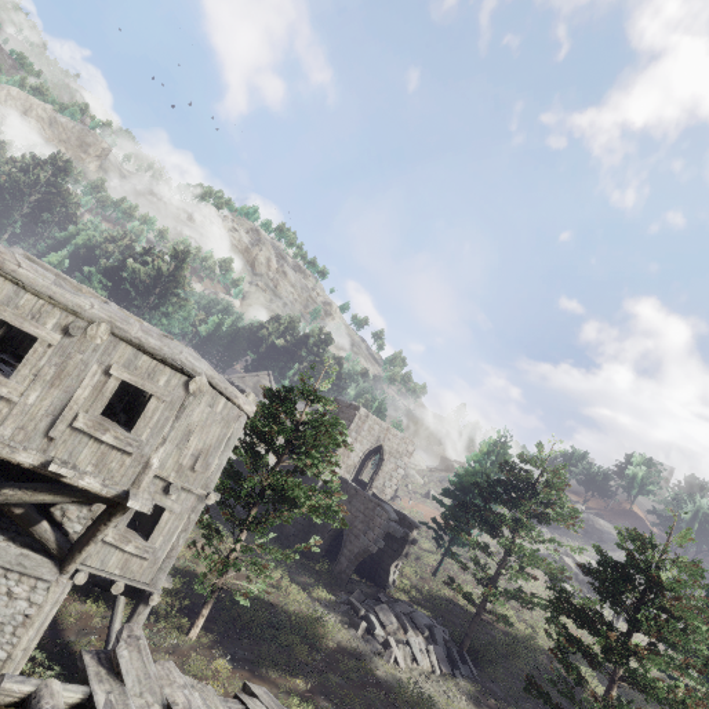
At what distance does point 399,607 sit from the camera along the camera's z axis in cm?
2252

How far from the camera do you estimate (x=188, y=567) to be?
2020 cm

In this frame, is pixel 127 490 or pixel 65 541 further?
pixel 65 541

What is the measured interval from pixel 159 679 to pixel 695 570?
15232 millimetres

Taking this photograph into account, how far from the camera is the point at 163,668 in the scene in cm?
712

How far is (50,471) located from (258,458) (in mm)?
8873

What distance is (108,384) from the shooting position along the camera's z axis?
350 inches

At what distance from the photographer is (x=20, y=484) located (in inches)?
350

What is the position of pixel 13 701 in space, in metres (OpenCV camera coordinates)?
(-4.11, 4.18, 5.31)

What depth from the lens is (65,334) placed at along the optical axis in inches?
335

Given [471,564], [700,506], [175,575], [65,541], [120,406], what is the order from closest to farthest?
1. [65,541]
2. [120,406]
3. [175,575]
4. [471,564]
5. [700,506]

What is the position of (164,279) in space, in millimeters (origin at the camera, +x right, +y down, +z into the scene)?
(-21524, -8495, 49388)

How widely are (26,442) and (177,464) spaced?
4139 mm

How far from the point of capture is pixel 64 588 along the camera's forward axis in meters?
10.5

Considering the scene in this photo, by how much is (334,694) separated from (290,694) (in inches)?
71.5

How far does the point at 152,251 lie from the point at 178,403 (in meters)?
43.9

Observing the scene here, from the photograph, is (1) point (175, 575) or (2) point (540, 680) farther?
(2) point (540, 680)

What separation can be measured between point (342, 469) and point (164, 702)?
76.6ft

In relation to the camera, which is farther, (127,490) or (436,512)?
(436,512)

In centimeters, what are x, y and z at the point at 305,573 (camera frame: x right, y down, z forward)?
(-272, 1205, 2452)

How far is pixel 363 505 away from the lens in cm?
2611

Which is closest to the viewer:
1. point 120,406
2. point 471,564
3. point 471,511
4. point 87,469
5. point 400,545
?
point 87,469

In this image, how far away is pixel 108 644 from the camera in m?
12.2
